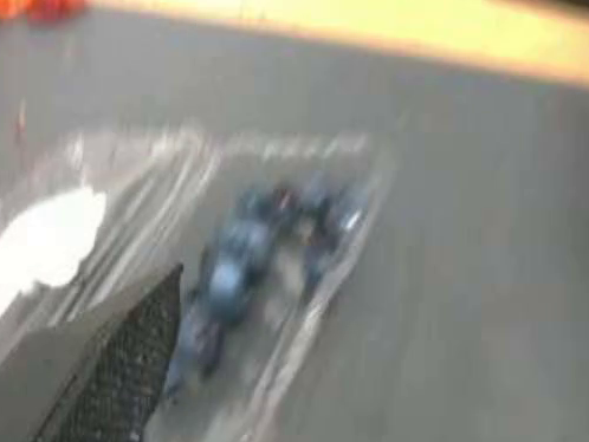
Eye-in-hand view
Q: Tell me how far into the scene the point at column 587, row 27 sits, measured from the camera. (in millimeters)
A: Looks like 454 millimeters.
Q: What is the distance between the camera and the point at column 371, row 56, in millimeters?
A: Looks like 440 millimeters.
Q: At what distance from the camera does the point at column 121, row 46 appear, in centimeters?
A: It's about 47.6 centimeters away.
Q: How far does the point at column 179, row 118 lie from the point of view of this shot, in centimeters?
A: It's roughly 40.0 centimeters from the lens.
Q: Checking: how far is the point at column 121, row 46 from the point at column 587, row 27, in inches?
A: Approximately 14.9 inches.
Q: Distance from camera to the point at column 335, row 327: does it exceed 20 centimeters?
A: Yes.
